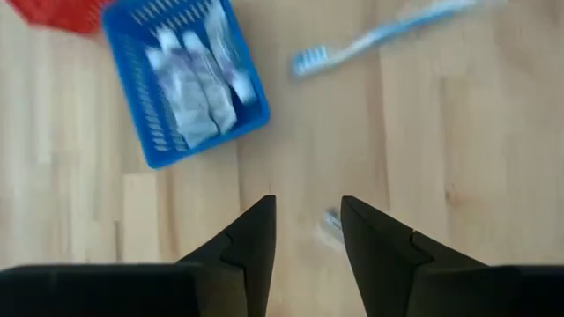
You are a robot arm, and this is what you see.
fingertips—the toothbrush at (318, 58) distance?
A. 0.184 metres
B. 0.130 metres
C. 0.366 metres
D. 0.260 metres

A. 0.184 metres

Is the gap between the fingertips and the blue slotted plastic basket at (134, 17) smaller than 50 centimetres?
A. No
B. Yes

B. Yes

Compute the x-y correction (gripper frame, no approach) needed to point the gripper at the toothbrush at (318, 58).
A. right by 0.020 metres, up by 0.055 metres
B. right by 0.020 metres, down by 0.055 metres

A. right by 0.020 metres, up by 0.055 metres

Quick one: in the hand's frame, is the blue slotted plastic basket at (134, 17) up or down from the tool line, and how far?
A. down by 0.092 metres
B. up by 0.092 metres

B. up by 0.092 metres

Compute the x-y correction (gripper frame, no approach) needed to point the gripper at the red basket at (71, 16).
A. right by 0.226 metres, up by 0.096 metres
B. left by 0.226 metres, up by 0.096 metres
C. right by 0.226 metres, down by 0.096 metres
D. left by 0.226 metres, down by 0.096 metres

B. left by 0.226 metres, up by 0.096 metres

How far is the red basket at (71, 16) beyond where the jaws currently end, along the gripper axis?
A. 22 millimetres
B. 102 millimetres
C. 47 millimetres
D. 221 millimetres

D. 221 millimetres

